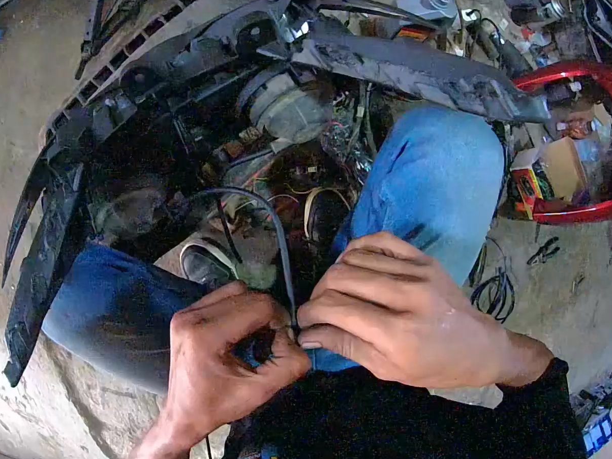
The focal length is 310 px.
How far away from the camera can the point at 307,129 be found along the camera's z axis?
0.219 m

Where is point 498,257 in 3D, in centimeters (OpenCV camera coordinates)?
(52.1, 7.4, 72.2)

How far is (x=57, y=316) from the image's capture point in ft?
0.718

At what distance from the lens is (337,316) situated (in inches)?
7.19

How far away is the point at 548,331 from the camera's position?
842mm

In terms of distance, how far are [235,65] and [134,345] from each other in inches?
11.26

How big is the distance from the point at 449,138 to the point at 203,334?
229 mm

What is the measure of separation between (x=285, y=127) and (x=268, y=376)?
0.565ft

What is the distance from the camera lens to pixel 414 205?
265mm

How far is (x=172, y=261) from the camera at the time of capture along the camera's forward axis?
655 millimetres

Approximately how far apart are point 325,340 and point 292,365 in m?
0.028

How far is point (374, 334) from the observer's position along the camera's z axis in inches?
6.56

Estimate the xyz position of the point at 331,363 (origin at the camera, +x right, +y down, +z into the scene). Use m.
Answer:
(0.023, 0.110, 0.241)

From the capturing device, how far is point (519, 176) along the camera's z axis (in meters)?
0.664

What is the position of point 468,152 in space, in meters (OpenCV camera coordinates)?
(0.132, -0.060, 0.220)

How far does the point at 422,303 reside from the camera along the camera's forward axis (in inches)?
6.57
